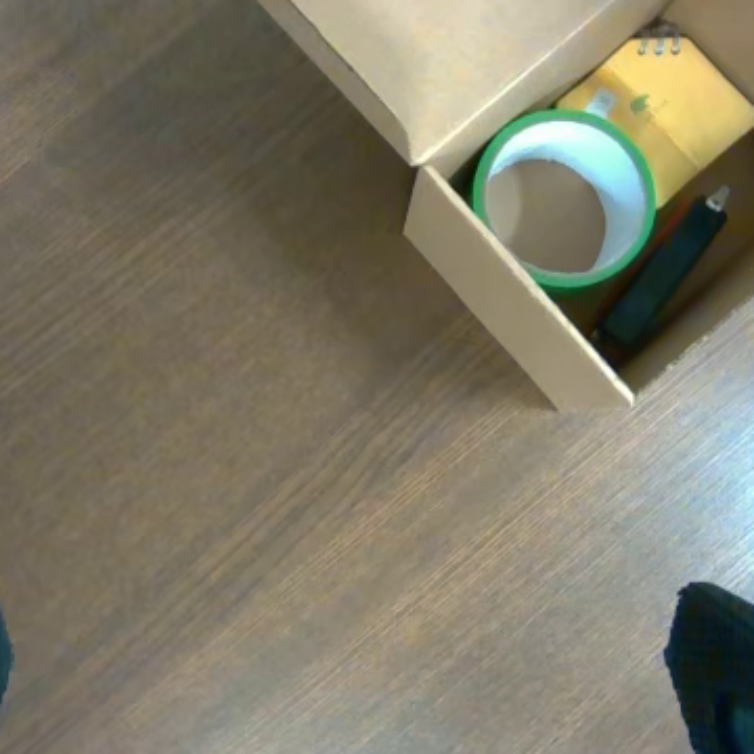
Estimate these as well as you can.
Operator: Would turning the camera right swing it toward or away from the tape roll at pixel column 566, row 137?
(a) away from (b) toward
Robot: (b) toward
Operator: If the camera had to face the tape roll at pixel column 566, row 137 squarely, which way would it rotate, left or right?
(a) left (b) right
Robot: (b) right
